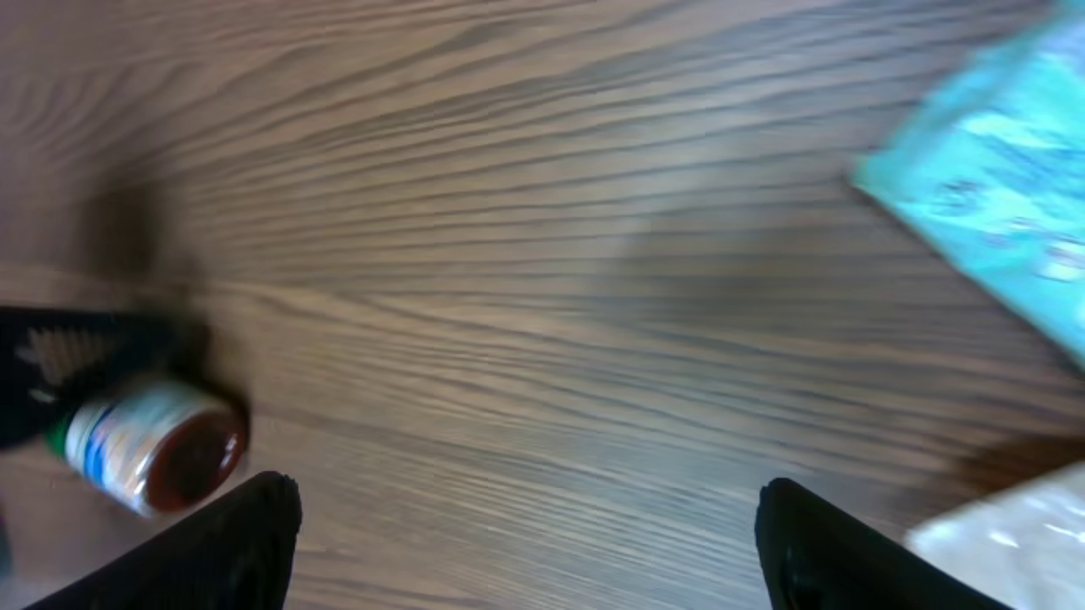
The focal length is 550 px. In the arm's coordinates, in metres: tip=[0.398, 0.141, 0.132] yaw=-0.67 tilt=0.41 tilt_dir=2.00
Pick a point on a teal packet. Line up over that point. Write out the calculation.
Teal packet: pixel (973, 175)
Spot straight below the gripper: (665, 313)
Gap right in the image ≈ 0.086 m
Gap up in the image ≈ 0.056 m
Image right, in the arm's axes = (cos(yaw), sin(yaw)) = (cos(-0.67), sin(-0.67)) = (0.784, -0.621)
Image up, in the arm's axes = (-sin(yaw), cos(yaw)) = (0.621, 0.784)
Move = gap right × image right + gap up × image up = 0.086 × (0.784, -0.621) + 0.056 × (0.621, 0.784) = (0.102, -0.010) m
Target = tip + move = (0.398, 0.141) + (0.102, -0.010) = (0.500, 0.131) m
Distance to move = √(0.102² + (-0.010)²) = 0.102 m
Lined up before the move (within 0.02 m)? 0.102 ≥ 0.02, so no
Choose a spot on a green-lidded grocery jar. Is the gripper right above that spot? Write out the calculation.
Green-lidded grocery jar: pixel (153, 441)
Spot straight below the gripper: (665, 313)
Gap right in the image ≈ -0.249 m
Gap up in the image ≈ -0.084 m
Image right, in the arm's axes = (cos(yaw), sin(yaw)) = (cos(-0.67), sin(-0.67)) = (0.784, -0.621)
Image up, in the arm's axes = (-sin(yaw), cos(yaw)) = (0.621, 0.784)
Move = gap right × image right + gap up × image up = -0.249 × (0.784, -0.621) + (-0.084) × (0.621, 0.784) = (-0.247, 0.089) m
Target = tip + move = (0.398, 0.141) + (-0.247, 0.089) = (0.151, 0.230) m
Distance to move = √((-0.247)² + 0.089²) = 0.263 m
Lined up (within 0.02 m)? 0.263 ≥ 0.02, so no
